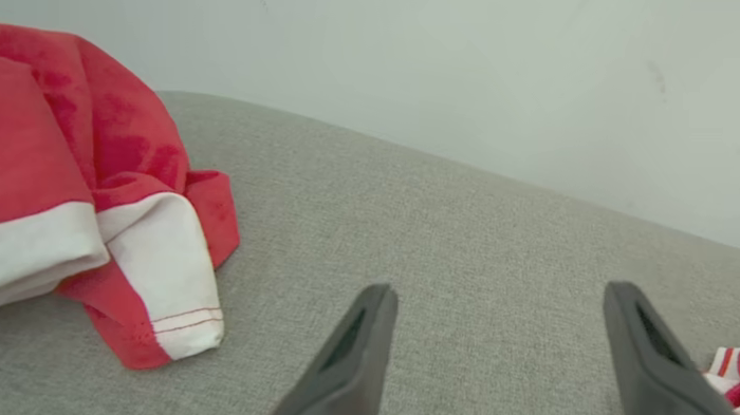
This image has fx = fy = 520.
Question: What depth would a depth sensor at the camera report for the surface at [629, 187]? Measure in cm.
Answer: 56.9

Question: What's the camera depth reading for the surface at [43, 45]? Measure in cm.
Answer: 24.6

Question: Camera distance of the surface at [188, 63]? Measure in cm.
Answer: 63.5

